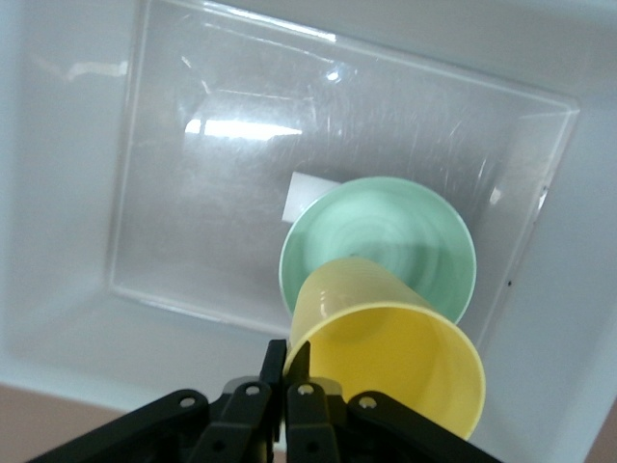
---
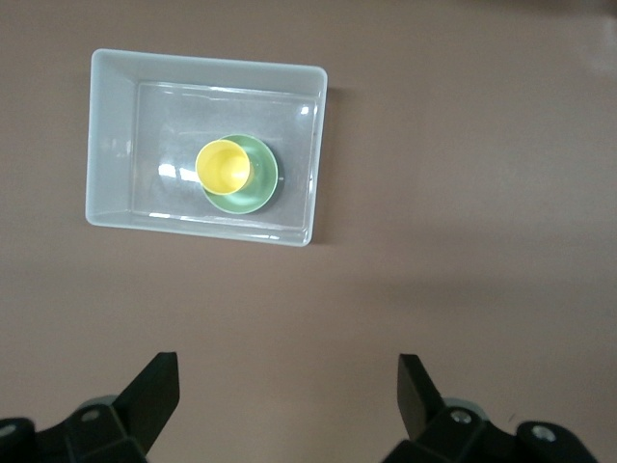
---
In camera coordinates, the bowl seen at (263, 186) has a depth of 0.58 m.
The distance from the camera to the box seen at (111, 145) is 0.57 m.
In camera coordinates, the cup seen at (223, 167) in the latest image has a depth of 0.55 m.
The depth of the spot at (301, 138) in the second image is 0.60 m.
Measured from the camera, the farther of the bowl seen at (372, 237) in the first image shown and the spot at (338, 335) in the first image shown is the bowl seen at (372, 237) in the first image shown.
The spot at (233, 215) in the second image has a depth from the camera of 0.62 m.
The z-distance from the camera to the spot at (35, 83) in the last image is 0.61 m.
